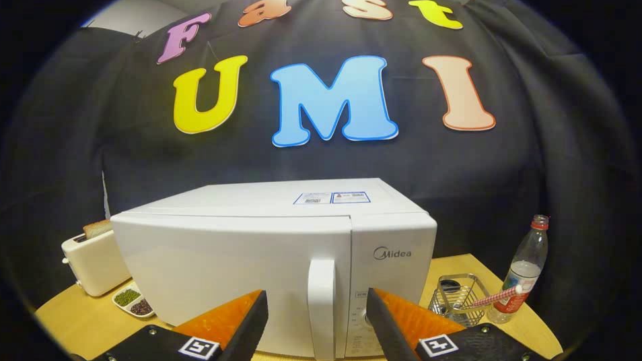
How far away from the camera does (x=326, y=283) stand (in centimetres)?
14.3

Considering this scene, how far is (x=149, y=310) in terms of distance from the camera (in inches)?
10.13

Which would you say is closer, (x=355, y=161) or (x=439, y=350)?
(x=439, y=350)

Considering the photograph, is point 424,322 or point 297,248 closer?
point 424,322

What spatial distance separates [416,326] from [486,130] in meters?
0.60

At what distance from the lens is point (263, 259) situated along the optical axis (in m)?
0.16

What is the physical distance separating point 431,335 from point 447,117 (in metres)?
0.57

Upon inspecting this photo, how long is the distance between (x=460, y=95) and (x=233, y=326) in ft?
2.23

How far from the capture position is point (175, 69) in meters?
0.63

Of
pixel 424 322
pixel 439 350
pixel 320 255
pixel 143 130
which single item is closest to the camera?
pixel 439 350

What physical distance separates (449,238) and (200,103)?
0.89 metres

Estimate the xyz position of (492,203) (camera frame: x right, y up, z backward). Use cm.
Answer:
(45.6, -5.1, -45.2)

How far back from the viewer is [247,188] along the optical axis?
0.36m

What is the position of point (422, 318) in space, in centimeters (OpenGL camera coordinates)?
(5.6, -8.3, -8.7)

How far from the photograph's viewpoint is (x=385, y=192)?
270 millimetres

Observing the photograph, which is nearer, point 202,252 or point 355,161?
point 202,252

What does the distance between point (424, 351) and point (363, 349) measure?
193 mm

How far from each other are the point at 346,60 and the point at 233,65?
0.37m

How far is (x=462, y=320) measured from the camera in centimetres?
19.8

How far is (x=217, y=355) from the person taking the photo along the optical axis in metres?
0.05

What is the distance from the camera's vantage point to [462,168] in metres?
0.47

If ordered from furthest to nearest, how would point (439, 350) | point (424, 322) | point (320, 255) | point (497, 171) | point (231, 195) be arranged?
1. point (497, 171)
2. point (231, 195)
3. point (320, 255)
4. point (424, 322)
5. point (439, 350)

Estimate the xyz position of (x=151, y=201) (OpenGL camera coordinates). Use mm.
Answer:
(-633, -64, -641)
